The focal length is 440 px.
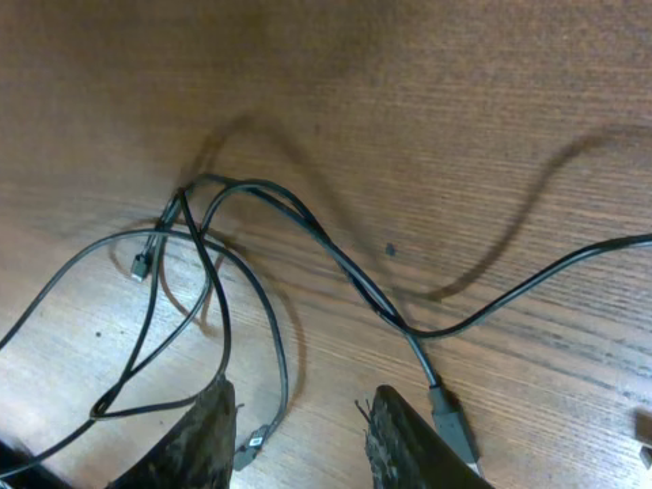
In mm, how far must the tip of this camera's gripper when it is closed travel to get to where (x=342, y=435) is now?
168

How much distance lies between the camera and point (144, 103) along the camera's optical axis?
0.796 ft

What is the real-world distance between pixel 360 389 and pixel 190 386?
0.134 metres

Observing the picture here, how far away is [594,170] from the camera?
0.505 ft

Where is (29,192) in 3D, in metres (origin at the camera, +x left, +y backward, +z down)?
(0.227, -0.326, -0.040)

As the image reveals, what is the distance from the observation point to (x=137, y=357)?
1.057 ft

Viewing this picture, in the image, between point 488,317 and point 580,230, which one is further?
point 488,317

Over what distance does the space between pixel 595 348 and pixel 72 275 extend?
0.339 m

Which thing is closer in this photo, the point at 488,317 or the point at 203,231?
the point at 488,317

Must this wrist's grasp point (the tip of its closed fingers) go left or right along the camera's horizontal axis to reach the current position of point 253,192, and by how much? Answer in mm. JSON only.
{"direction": "left", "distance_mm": 33}

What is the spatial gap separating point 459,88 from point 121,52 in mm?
186

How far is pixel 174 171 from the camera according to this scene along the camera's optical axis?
0.247 m

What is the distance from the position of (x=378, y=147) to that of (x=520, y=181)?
5.7 centimetres

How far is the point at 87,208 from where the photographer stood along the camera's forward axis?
29.6 cm

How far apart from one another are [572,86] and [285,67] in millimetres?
113

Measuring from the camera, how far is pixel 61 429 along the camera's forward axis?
0.426 meters

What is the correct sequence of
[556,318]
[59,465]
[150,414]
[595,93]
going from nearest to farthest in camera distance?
[595,93]
[556,318]
[150,414]
[59,465]

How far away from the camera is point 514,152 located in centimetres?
16.4

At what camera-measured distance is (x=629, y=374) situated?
0.551 feet

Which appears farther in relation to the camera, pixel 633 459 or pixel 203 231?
pixel 203 231

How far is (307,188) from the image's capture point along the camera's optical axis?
20.9cm

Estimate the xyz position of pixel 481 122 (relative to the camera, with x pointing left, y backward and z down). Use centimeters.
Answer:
(-5.8, -16.6, -4.5)

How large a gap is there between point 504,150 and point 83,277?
0.990 feet

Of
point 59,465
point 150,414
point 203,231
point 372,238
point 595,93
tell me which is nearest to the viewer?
point 595,93

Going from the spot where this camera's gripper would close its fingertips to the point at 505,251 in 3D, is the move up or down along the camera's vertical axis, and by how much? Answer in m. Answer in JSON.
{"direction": "up", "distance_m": 0.032}

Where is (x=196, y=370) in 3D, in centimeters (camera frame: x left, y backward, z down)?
(8.7, -29.2, 8.4)

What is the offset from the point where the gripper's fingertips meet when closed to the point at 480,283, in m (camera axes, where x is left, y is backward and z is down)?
(-0.068, -0.089, -0.019)
